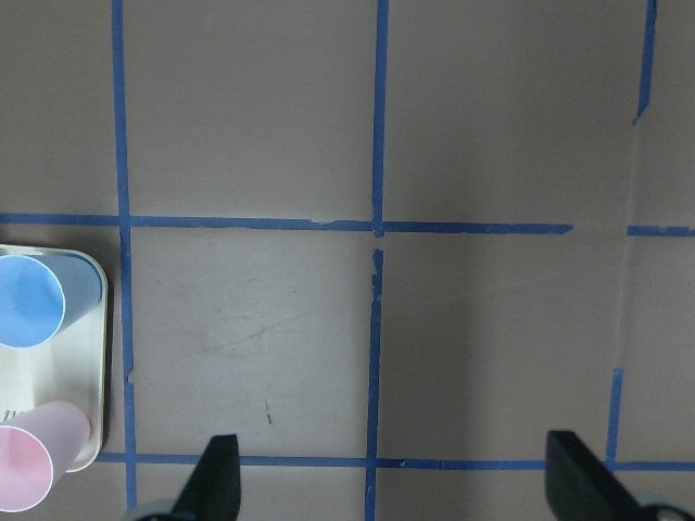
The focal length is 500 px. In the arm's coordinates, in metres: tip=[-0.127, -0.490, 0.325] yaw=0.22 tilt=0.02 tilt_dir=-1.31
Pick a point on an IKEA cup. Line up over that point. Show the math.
IKEA cup: at (47, 290)
Spot straight below the gripper: (363, 278)
Gap right in the picture: about -0.296 m
Gap up in the picture: about -0.005 m
Picture right, in the arm's axes = (cos(yaw), sin(yaw)) = (cos(0.22), sin(0.22)) = (0.976, 0.218)
Picture up, in the arm's axes = (-sin(yaw), cos(yaw)) = (-0.218, 0.976)
Move = gap right * picture right + gap up * picture up = -0.296 * (0.976, 0.218) + (-0.005) * (-0.218, 0.976) = (-0.288, -0.069) m
Goal = tip + move = (-0.127, -0.490) + (-0.288, -0.069) = (-0.415, -0.559) m
Length of the move = sqrt((-0.288)^2 + (-0.069)^2) = 0.296 m
Lined up before moving (within 0.02 m)? 0.296 >= 0.02, so no
